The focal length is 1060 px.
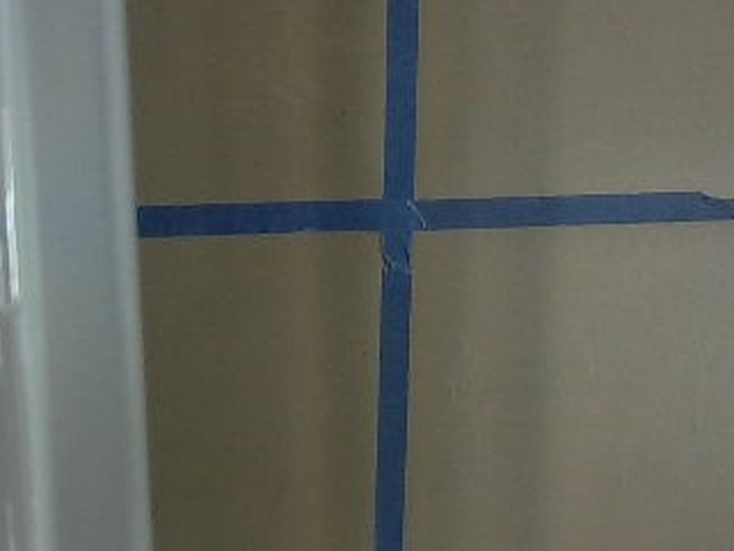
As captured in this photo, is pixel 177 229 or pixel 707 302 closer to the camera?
pixel 177 229

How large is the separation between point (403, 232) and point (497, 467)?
8.8 cm

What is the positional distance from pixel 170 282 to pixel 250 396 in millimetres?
46

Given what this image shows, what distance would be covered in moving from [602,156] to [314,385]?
0.383 ft

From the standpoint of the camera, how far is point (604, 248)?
35.1cm

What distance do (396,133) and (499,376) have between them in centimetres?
8.8

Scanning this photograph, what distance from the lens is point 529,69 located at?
0.33m

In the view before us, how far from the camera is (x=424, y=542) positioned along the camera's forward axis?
0.36m

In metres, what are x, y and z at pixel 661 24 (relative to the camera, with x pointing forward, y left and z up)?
(0.336, -0.091, 0.078)

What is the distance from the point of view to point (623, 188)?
34.7 centimetres

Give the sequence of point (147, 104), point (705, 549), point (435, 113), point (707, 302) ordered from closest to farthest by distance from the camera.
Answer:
point (147, 104) → point (435, 113) → point (707, 302) → point (705, 549)

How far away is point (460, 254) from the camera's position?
34.1cm

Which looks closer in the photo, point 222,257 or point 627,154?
point 222,257

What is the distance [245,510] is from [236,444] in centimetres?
2.4

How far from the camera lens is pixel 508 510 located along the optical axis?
36.8cm

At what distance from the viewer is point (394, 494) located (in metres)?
0.36

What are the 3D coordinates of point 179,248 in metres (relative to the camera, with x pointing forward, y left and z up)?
(0.320, 0.057, 0.008)

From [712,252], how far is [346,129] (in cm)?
13.0

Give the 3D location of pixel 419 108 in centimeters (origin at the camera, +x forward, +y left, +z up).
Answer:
(32.6, -1.6, 5.1)

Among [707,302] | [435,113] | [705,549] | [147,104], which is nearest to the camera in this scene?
[147,104]

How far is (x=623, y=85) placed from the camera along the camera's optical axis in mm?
338

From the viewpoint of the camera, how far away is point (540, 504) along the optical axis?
370 millimetres

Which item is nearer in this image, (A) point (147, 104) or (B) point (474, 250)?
(A) point (147, 104)
